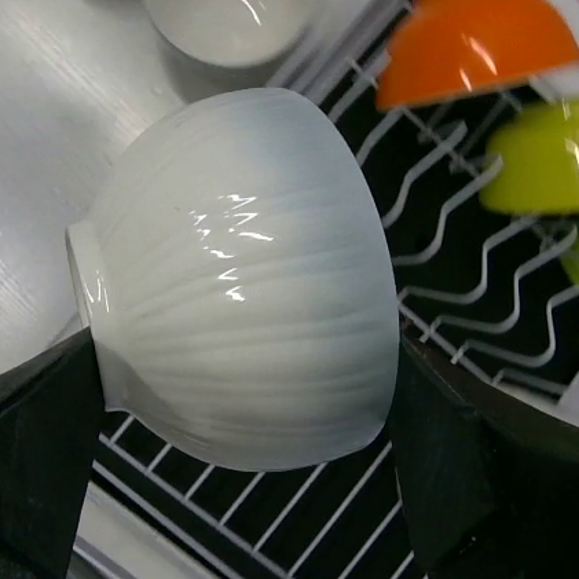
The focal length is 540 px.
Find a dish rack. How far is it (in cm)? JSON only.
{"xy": [317, 534], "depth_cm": 36.1}
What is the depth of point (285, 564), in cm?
35.9
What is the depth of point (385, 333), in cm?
12.7
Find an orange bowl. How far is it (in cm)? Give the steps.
Pixel: (484, 36)
Edges: (391, 58), (560, 16)
Size in pixels = √((560 - 391)² + (58 - 16)²) = 174 px
Real size ≈ 9.1 cm
Depth = focal length · real size / size in pixels = 540 · 9.1 / 174 = 28.2 cm
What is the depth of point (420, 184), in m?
0.379
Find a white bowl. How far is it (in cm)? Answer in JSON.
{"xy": [234, 283], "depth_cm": 11.8}
